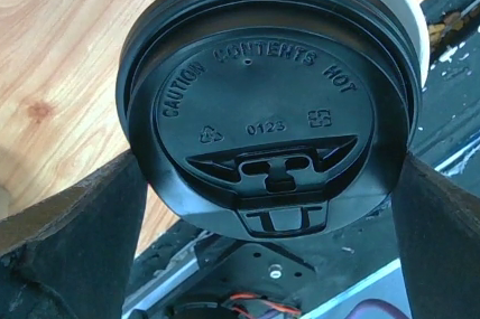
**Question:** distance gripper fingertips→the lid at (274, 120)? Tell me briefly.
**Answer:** The distance from the fingertips to the lid at (274, 120) is 2.5 cm.

